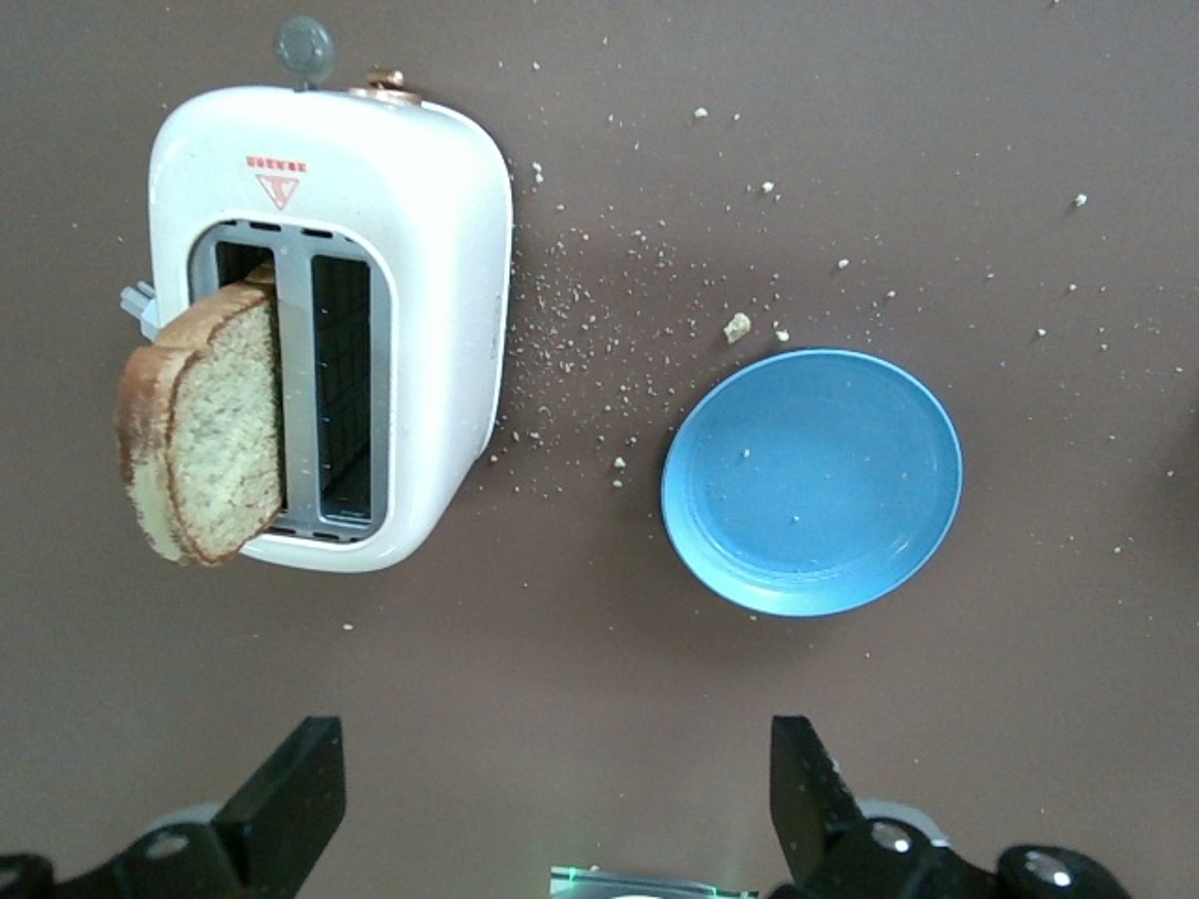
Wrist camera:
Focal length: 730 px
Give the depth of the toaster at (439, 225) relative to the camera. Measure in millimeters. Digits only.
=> 306
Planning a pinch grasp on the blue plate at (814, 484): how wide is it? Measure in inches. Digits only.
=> 7.8
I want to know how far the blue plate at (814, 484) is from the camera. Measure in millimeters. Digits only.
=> 502
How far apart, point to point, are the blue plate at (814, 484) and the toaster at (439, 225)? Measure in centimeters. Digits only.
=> 31.3
